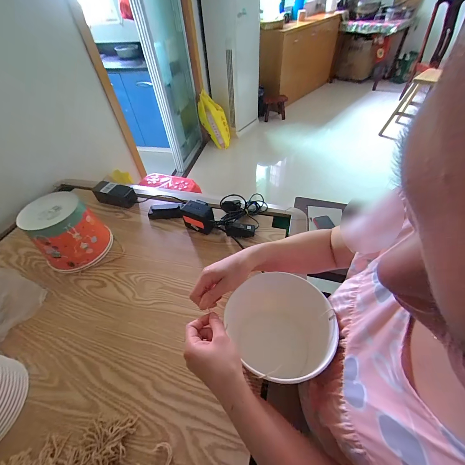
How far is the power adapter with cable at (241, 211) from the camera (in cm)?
65.5
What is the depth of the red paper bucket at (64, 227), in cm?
58.0
